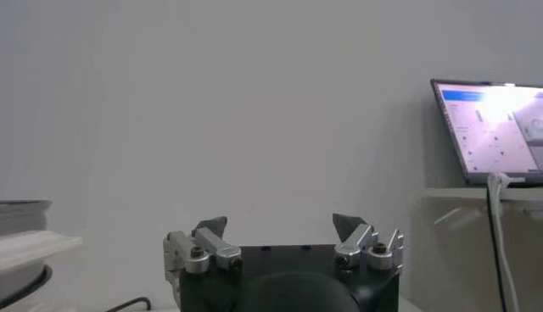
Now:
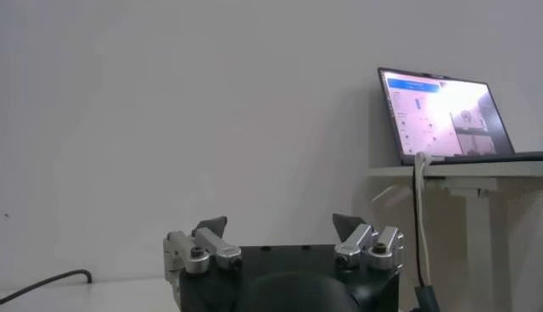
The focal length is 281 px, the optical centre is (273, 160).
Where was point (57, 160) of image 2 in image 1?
[118, 191]
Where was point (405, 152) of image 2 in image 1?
[470, 170]
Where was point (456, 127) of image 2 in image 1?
[528, 139]
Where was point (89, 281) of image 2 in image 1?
[148, 309]
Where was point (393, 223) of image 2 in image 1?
[459, 247]
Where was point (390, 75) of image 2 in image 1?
[445, 87]
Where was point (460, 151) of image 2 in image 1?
[535, 166]
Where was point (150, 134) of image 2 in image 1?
[202, 162]
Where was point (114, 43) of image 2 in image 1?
[167, 77]
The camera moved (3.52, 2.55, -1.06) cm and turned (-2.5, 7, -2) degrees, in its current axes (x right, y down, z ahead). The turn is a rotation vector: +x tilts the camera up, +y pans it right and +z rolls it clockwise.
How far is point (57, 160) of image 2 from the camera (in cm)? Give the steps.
In image 1: (118, 191)
Lens distortion: small
Corrected for the turn = (118, 191) rotated by (2.5, -7, 2) degrees = (70, 174)
Disparity in y = 174 - 160 = 14 px
Pixels from centre = 174 - 160 = 14 px
Depth = (focal length * move down - pixels from centre * move ahead) / disparity = (281 * 2.55 - 14 * (-1.06)) / 14 = (716.55 - (-14.84)) / 14 = 731.39 / 14 = 52.2 cm
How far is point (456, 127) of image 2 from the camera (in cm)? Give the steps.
In image 1: (528, 139)
Lens distortion: small
Corrected for the turn = (528, 139) rotated by (2.5, -7, 2) degrees = (473, 137)
Disparity in x = 473 - 456 = 17 px
Pixels from centre = 473 - 273 = 200 px
Depth = (focal length * move right - pixels from centre * move ahead) / disparity = (281 * 3.52 - 200 * (-1.06)) / 17 = (989.12 - (-212)) / 17 = 1201.12 / 17 = 70.7 cm
